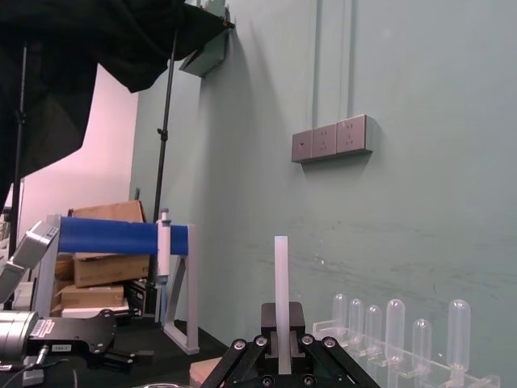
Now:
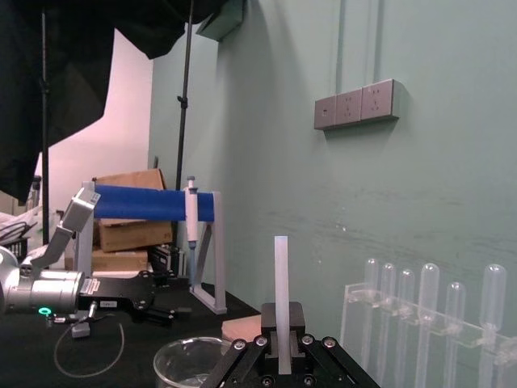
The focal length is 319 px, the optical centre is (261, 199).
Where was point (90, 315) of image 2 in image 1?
[38, 362]
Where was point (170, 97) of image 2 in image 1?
[151, 129]
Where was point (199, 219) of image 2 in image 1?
[172, 252]
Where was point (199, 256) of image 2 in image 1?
[172, 292]
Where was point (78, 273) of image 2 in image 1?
[30, 314]
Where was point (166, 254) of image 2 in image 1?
[142, 289]
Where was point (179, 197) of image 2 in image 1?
[152, 230]
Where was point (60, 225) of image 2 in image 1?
[11, 262]
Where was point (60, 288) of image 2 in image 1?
[7, 331]
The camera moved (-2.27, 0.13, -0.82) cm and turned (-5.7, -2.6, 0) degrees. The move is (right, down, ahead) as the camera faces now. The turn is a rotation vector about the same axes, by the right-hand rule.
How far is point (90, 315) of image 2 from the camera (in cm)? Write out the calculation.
In image 1: (38, 362)
Lens distortion: small
Without the rotation = (38, 362) rotated by (5.7, 2.6, 0) degrees = (68, 320)
Shift in x = 68 − 90 = -22 px
Pixels from centre = 68 − 261 = -193 px
Depth = (focal length × move right − pixels from centre × move ahead) / shift = (319 × (-2.27) − (-193) × (-0.82)) / (-22) = (-724.13 − 158.26) / (-22) = -882.39 / (-22) = 40.1 cm
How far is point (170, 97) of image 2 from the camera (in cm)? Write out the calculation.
In image 1: (151, 129)
Lens distortion: small
Without the rotation = (151, 129) rotated by (5.7, 2.6, 0) degrees = (164, 96)
Shift in x = 164 − 170 = -6 px, too small to triangulate
Estimated depth ≈ 224.4 cm
